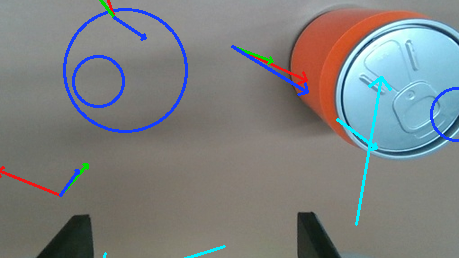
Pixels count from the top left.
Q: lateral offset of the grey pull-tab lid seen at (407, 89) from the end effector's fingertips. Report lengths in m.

0.225 right

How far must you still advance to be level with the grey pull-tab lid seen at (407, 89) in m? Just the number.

0.229

